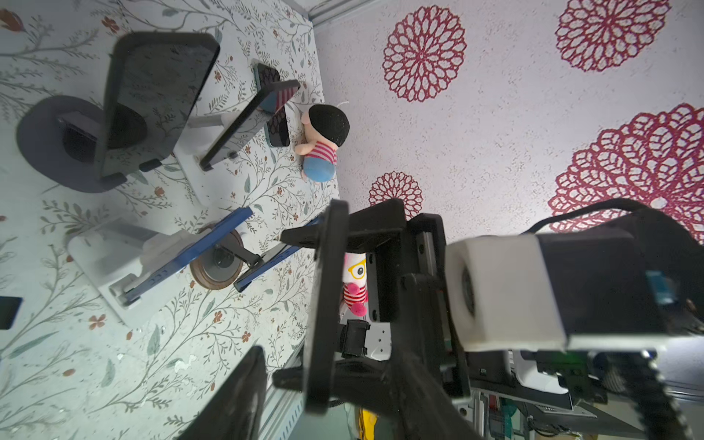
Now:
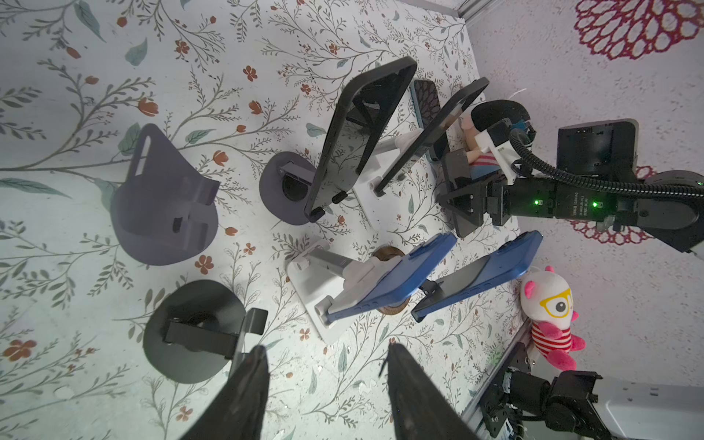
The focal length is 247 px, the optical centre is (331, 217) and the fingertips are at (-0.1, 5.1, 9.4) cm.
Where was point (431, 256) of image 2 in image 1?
[224, 225]
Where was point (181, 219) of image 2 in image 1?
out of view
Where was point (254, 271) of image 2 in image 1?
[3, 249]
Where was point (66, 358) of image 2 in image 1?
out of view
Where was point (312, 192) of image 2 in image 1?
[99, 153]
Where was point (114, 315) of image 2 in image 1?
out of view
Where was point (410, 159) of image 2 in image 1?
[233, 137]
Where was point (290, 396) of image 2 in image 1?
[70, 396]
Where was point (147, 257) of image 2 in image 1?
out of view
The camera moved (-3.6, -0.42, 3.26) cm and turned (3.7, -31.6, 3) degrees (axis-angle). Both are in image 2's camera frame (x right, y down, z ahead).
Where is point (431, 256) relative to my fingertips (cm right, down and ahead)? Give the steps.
In image 1: (224, 225)
Lens distortion: small
Without the rotation = (224, 225) rotated by (-3.7, 31.6, -3) degrees = (367, 242)
Shift in x = 367 - 431 = -64 px
Pixels from centre = 367 - 331 = 36 px
Depth = (focal length · move right - pixels from centre · move ahead) / shift = (247 · (-3.6) - 36 · 3.26) / (-64) = (-889.2 - 117.36) / (-64) = -1006.56 / (-64) = 15.7 cm
Right of the camera ≈ 6.5 cm
Down from the camera ≈ 2.3 cm
Offset = (right, down, depth) - fingertips = (6.5, 2.3, 15.7) - (-0.1, 5.1, 9.4) = (6.6, -2.8, 6.3) cm
Between the fingers? no
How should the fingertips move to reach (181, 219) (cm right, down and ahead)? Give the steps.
In image 1: out of view, so can't triangulate
Estimated depth ≈ 18.7 cm
Right of the camera = (x - centre x) · depth / focal length = (181 - 331) · 18.7 / 247 = -11.4 cm
Down from the camera = (y - centre y) · depth / focal length = (219 - 217) · 18.7 / 247 = 0.2 cm
Offset = (right, down, depth) - fingertips = (-11.4, 0.2, 18.7) - (-0.1, 5.1, 9.4) = (-11.3, -4.9, 9.3) cm
Between the fingers? no
